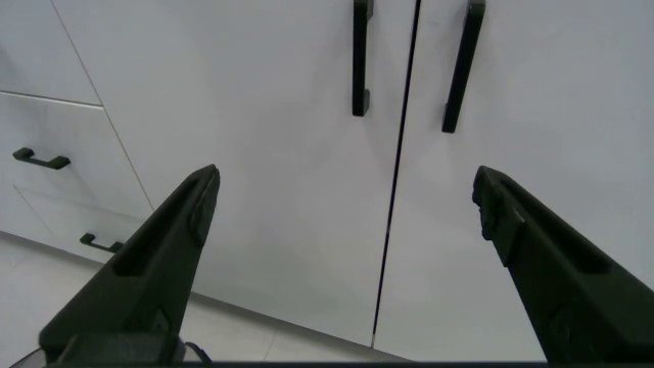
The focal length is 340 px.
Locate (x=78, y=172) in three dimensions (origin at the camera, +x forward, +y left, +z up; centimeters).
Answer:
(56.5, 42.4, 2.3)

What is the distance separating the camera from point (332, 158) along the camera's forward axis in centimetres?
37.3

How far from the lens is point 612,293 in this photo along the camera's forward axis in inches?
2.76

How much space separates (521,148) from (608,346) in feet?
0.891

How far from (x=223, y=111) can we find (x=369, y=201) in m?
0.198

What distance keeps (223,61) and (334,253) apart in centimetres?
29.0

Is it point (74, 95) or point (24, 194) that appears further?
point (24, 194)

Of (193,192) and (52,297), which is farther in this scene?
(52,297)

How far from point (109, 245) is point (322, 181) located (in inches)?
22.59

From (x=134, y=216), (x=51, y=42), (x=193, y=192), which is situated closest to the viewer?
(x=193, y=192)

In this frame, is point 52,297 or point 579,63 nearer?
point 579,63

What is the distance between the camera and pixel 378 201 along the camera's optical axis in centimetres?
39.1

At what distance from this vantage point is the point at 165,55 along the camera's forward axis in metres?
0.355

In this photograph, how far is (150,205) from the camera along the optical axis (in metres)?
0.559

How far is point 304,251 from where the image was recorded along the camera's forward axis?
503 mm

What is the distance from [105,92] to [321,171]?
0.296 meters

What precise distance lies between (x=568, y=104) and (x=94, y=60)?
494 millimetres

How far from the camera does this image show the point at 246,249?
0.549m

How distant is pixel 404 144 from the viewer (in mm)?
334

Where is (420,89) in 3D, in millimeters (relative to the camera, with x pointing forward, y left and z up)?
(293, -83, 84)

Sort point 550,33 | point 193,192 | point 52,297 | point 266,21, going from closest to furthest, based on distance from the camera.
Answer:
point 193,192 < point 550,33 < point 266,21 < point 52,297

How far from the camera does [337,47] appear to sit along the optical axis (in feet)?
0.956

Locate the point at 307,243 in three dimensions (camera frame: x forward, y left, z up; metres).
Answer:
(0.488, 0.028, -0.085)
